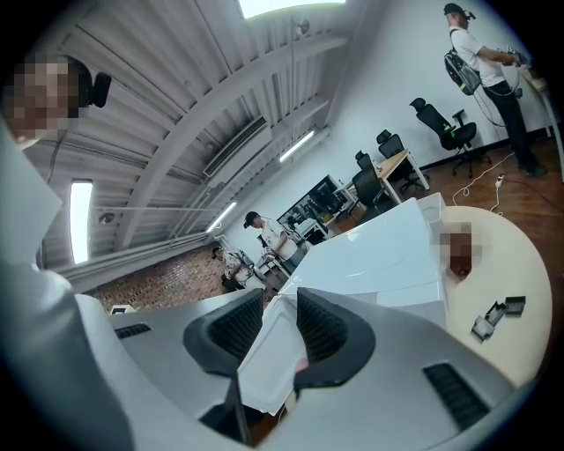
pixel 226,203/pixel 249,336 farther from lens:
pixel 226,203
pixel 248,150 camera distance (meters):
2.34
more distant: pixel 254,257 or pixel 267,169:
pixel 254,257
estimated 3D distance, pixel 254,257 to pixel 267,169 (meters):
3.07
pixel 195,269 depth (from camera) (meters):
3.30
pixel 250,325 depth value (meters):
0.09
